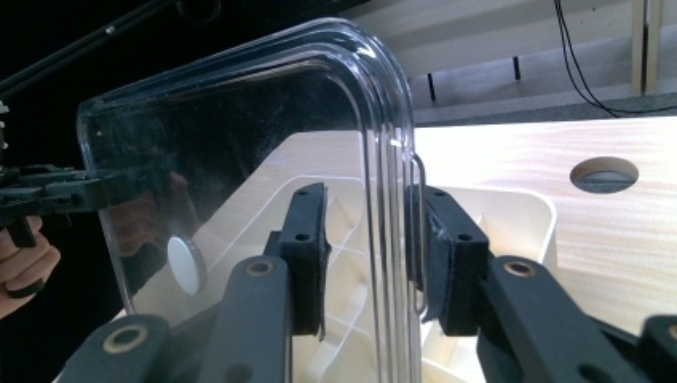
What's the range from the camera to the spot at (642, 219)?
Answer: About 27cm.
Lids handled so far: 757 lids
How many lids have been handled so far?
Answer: So far, 757 lids have been handled.
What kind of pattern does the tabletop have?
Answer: It has a pale, streaky wood grain.
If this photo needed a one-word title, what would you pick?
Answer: Gripping
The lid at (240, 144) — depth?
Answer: About 19cm.
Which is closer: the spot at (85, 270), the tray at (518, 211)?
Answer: The tray at (518, 211).
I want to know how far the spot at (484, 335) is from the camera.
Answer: About 7cm.
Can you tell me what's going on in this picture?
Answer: Dark gripper jaws are holding a clear plastic lid upright above a cream-colored container split into compartments. The container rests on a pale wooden table, and at the left a hand is near another dark mechanical part.
